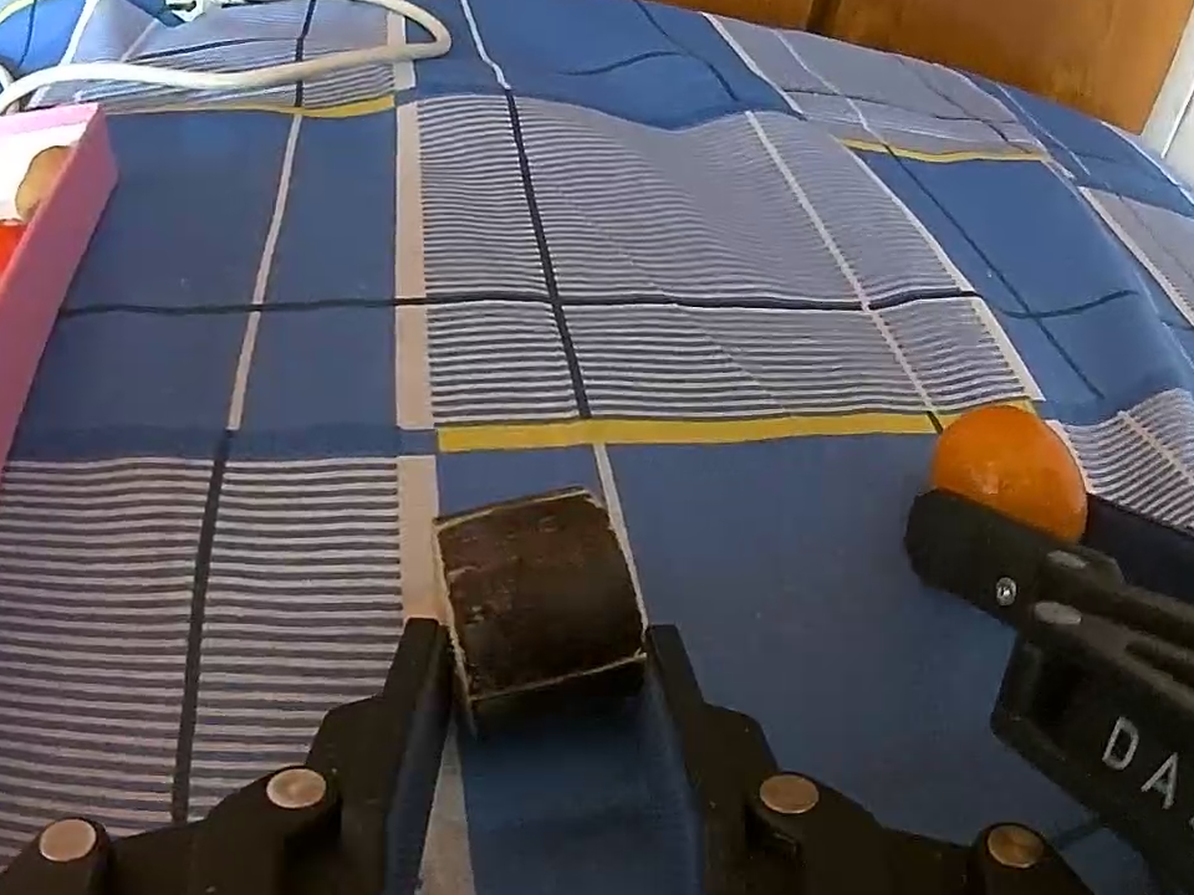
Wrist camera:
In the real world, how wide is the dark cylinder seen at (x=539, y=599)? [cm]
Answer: 2.7 centimetres
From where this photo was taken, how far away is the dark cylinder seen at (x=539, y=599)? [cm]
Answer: 10.4 centimetres
